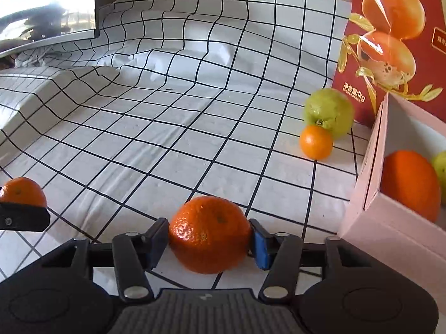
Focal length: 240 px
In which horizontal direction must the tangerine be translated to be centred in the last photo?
left

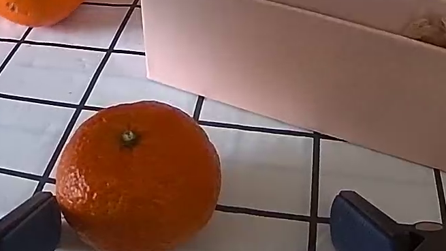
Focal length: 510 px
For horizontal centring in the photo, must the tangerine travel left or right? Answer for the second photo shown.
right

